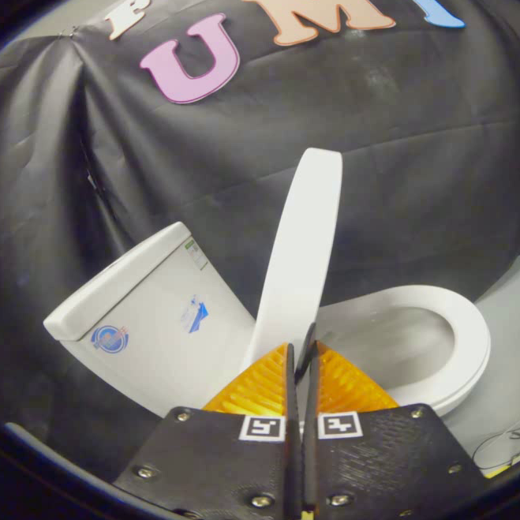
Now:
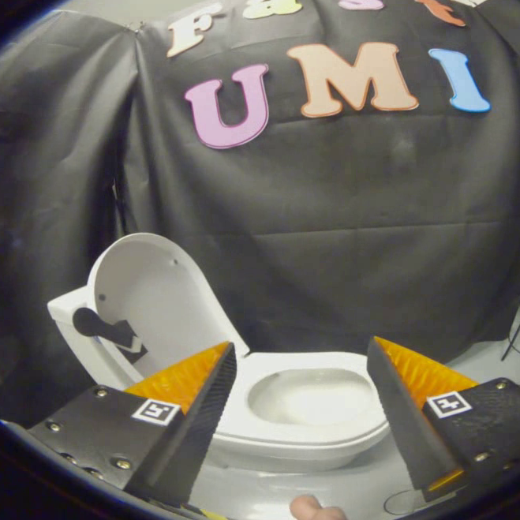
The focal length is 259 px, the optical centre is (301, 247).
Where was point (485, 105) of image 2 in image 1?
[459, 22]
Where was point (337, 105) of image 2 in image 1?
[311, 31]
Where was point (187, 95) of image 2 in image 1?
[142, 64]
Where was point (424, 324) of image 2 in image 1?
[466, 241]
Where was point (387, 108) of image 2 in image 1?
[364, 28]
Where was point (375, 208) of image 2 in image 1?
[384, 123]
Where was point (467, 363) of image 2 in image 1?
[515, 279]
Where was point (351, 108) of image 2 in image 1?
[327, 31]
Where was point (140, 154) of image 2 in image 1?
[107, 134]
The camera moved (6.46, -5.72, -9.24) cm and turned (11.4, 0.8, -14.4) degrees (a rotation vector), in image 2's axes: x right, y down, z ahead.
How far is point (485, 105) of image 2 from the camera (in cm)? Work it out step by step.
In image 1: (459, 22)
Lens distortion: too large to triangulate
Estimated depth ≈ 56.3 cm
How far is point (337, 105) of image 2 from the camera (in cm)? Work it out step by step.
In image 1: (311, 31)
Lens distortion: too large to triangulate
Estimated depth ≈ 67.9 cm
